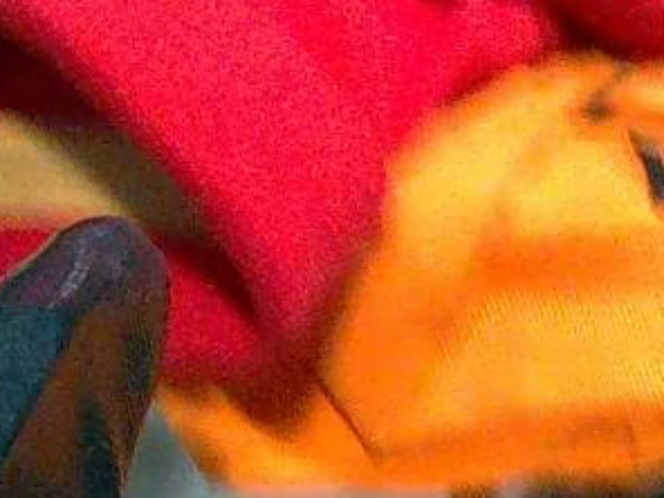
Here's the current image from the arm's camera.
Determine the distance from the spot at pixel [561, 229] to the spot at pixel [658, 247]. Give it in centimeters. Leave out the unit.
2.1
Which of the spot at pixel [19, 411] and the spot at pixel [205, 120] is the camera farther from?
spot at pixel [205, 120]
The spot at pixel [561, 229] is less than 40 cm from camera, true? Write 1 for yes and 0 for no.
1
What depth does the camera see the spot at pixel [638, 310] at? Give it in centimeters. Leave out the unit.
16.5
